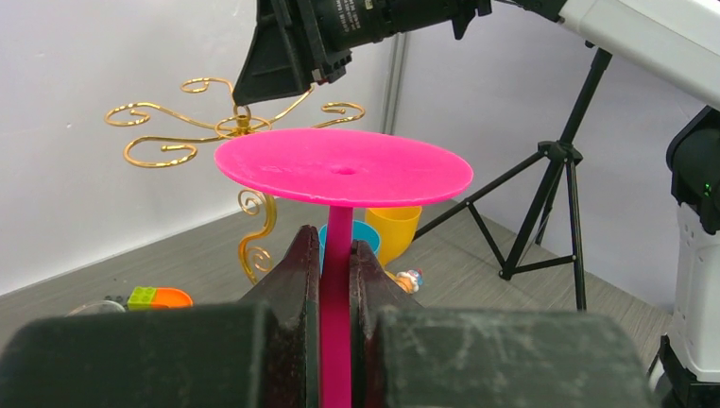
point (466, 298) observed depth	0.70 metres
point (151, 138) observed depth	0.65 metres
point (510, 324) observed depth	0.03 metres
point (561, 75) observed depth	0.77 metres
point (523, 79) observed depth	0.82 metres
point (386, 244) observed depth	0.61 metres
